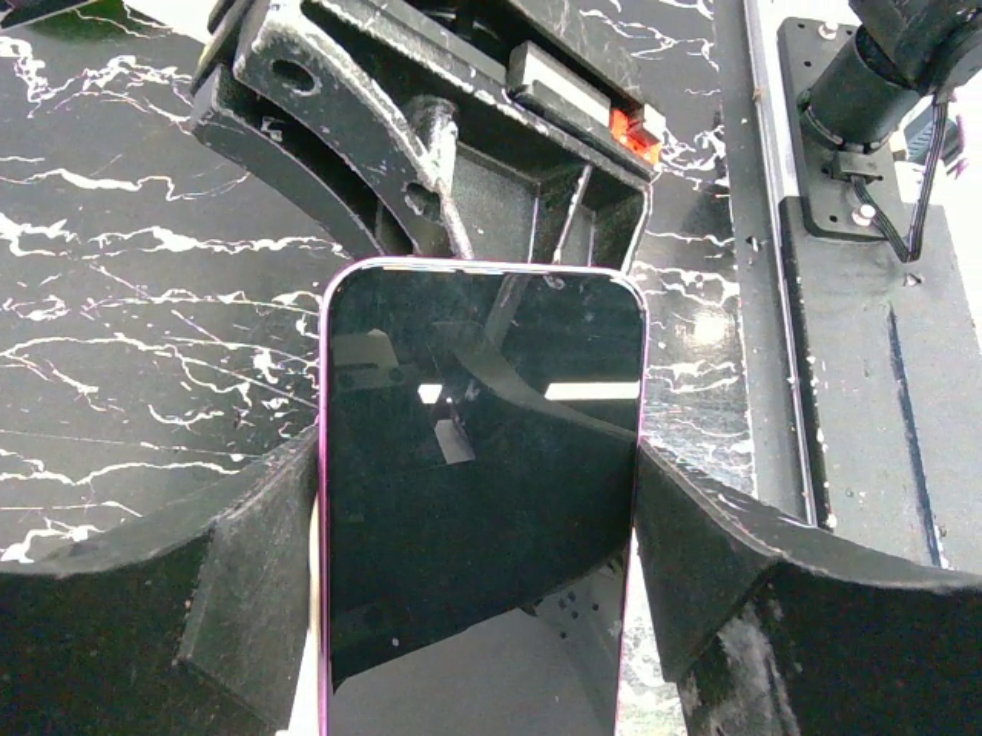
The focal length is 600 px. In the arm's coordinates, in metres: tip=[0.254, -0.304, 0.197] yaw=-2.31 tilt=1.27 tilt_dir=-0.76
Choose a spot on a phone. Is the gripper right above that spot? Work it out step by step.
Phone: pixel (482, 382)
Where the gripper would land: (485, 451)
Gap right in the image: about -0.003 m
Gap up in the image: about 0.007 m
Image right, in the arm's axes = (cos(yaw), sin(yaw)) = (cos(-2.31), sin(-2.31)) = (-0.674, -0.739)
Image up, in the arm's axes = (-sin(yaw), cos(yaw)) = (0.739, -0.674)
Move = gap right * image right + gap up * image up = -0.003 * (-0.674, -0.739) + 0.007 * (0.739, -0.674) = (0.007, -0.003) m
Goal = tip + move = (0.254, -0.304) + (0.007, -0.003) = (0.261, -0.307) m
Length of the move = sqrt(0.007^2 + (-0.003)^2) = 0.008 m
Lined up (within 0.02 m)? 0.008 < 0.02, so yes
